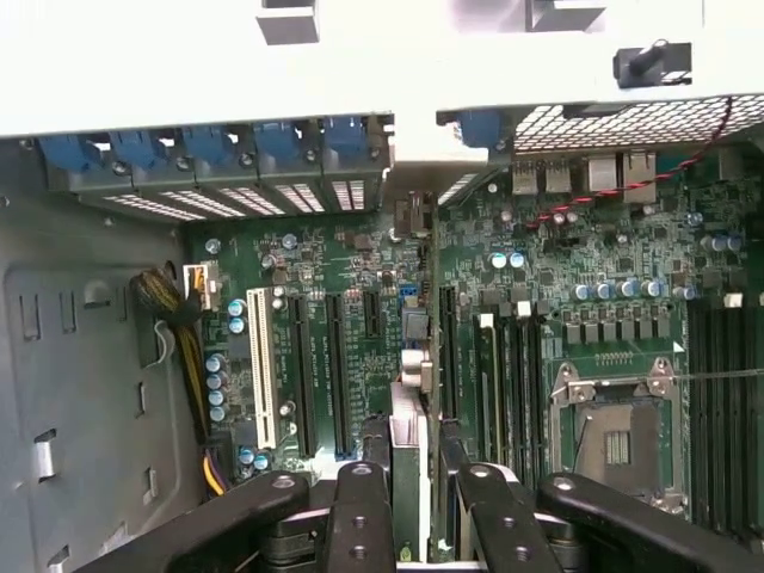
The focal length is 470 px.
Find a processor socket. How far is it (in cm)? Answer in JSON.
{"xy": [615, 436], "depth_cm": 26.8}
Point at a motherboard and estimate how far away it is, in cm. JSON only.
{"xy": [359, 264], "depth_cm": 26.1}
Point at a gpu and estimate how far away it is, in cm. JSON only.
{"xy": [408, 423], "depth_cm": 13.9}
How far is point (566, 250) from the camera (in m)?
0.263
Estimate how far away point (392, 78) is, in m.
0.109
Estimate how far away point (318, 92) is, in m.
0.109
